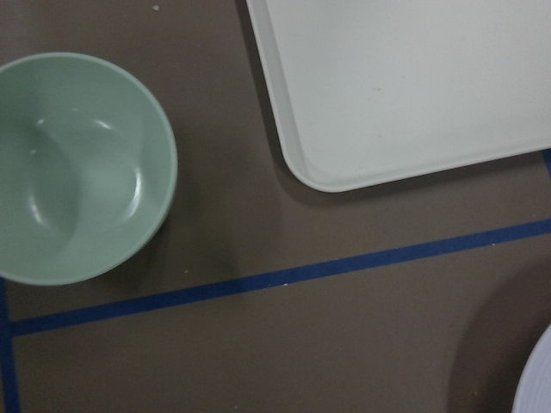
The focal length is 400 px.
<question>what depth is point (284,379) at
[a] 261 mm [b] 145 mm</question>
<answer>[a]</answer>
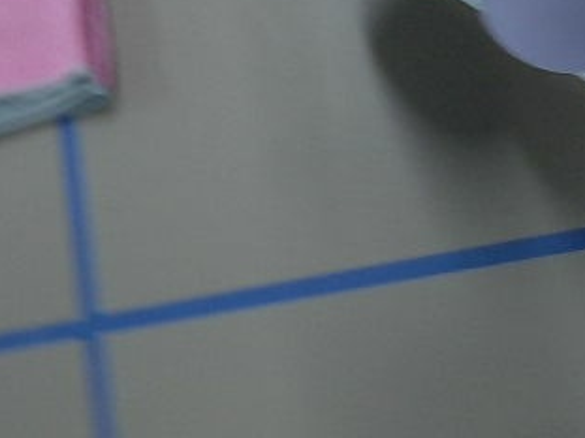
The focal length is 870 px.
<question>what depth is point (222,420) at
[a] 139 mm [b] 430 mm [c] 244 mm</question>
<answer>[b]</answer>
